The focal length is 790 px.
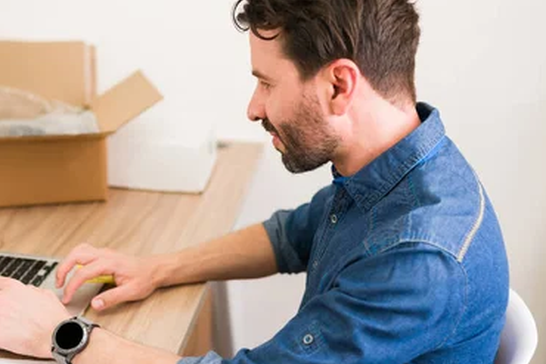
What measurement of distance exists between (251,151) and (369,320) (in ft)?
3.54

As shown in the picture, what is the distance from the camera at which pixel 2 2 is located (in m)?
1.98

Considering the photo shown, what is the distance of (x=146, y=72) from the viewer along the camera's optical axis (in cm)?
200

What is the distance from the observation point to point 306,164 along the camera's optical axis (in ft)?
3.84

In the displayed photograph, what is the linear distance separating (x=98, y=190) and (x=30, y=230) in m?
0.18

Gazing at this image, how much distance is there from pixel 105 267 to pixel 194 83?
0.80m

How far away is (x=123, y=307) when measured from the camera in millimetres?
1281

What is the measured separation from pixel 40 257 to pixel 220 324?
629 mm

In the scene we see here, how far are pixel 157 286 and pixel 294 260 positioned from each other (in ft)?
0.84

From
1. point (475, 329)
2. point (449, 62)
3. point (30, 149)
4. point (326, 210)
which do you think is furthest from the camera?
point (449, 62)

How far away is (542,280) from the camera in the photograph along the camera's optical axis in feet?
6.78

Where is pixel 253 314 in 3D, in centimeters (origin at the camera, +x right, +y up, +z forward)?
(-6, -37, 221)

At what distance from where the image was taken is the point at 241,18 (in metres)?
1.16

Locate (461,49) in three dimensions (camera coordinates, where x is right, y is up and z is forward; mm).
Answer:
(447, 315, 1893)

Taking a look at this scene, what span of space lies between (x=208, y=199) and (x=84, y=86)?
38 centimetres

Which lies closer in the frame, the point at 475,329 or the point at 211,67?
the point at 475,329

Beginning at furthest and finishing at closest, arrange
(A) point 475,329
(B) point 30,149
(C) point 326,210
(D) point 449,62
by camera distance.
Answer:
(D) point 449,62, (B) point 30,149, (C) point 326,210, (A) point 475,329

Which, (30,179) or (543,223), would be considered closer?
(30,179)

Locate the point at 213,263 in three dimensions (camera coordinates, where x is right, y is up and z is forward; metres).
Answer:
(-0.10, -0.14, 1.38)

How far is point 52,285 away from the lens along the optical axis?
1.33 metres

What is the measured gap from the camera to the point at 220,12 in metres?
1.94

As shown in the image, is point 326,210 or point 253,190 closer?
point 326,210

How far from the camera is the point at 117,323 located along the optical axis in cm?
123
